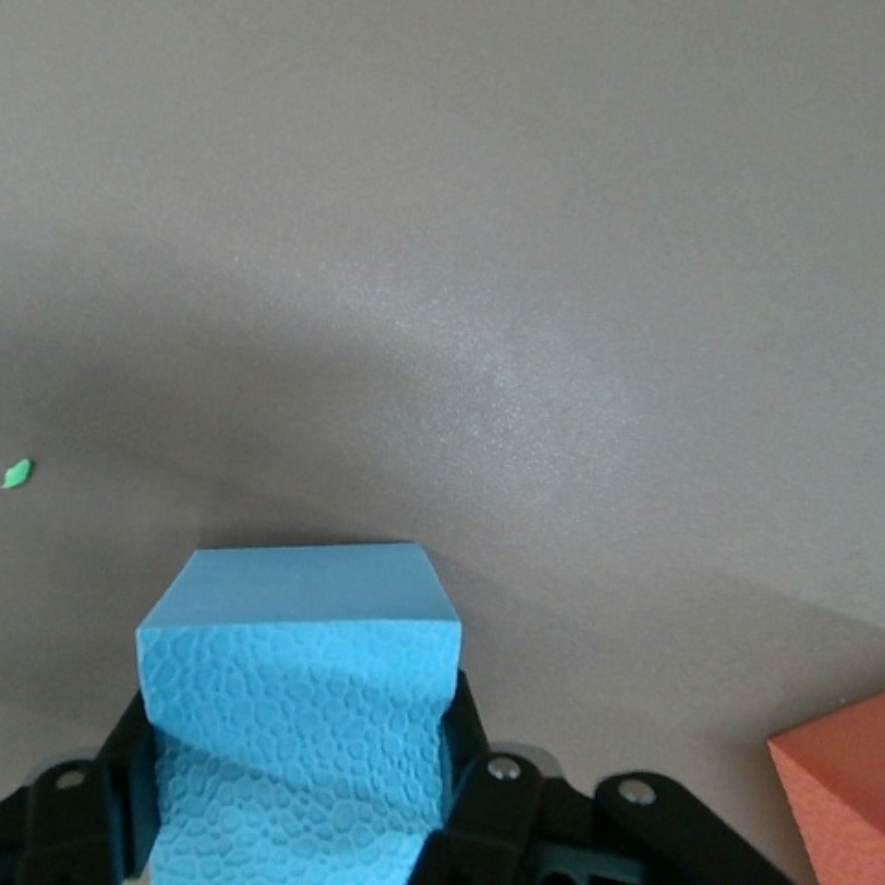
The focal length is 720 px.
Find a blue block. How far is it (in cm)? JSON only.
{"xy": [297, 664], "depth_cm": 13.2}
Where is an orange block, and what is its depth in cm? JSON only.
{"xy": [858, 769], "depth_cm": 17.3}
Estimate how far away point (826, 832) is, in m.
0.171
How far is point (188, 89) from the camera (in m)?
0.173
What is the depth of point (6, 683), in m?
0.185
